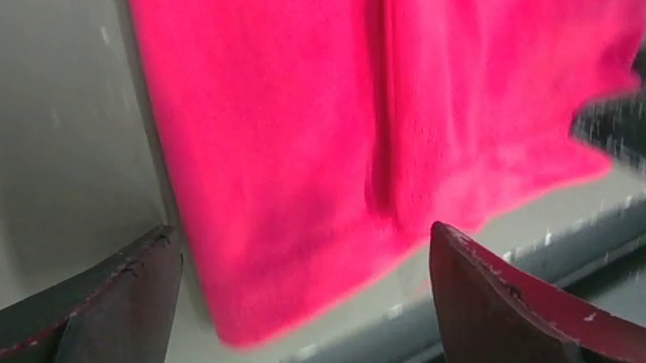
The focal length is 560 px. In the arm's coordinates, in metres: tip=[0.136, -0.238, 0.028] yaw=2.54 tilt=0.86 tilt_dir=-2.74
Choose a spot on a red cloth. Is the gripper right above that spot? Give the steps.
Red cloth: at (380, 9)
Going straight down, the gripper lands at: (276, 226)
Offset right in the image: about 0.034 m
Offset up in the image: about 0.061 m
Image right, in the arm's axes = (cos(yaw), sin(yaw)) = (cos(2.54), sin(2.54)) = (-0.824, 0.566)
Image up, in the arm's axes = (-sin(yaw), cos(yaw)) = (-0.566, -0.824)
Move = offset right * image right + offset up * image up = 0.034 * (-0.824, 0.566) + 0.061 * (-0.566, -0.824) = (-0.063, -0.031) m
Target = tip + move = (0.136, -0.238) + (-0.063, -0.031) = (0.073, -0.269) m
Distance to move = sqrt((-0.063)^2 + (-0.031)^2) = 0.070 m
Lined up (within 0.02 m)? 0.070 >= 0.02, so no
